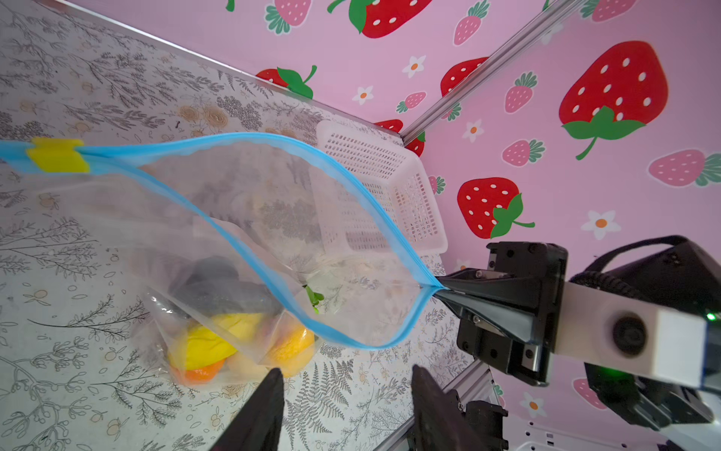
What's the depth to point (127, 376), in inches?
about 11.2 inches
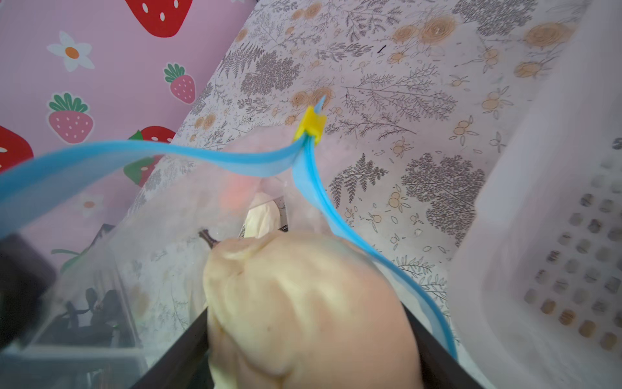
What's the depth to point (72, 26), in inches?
about 16.6 inches
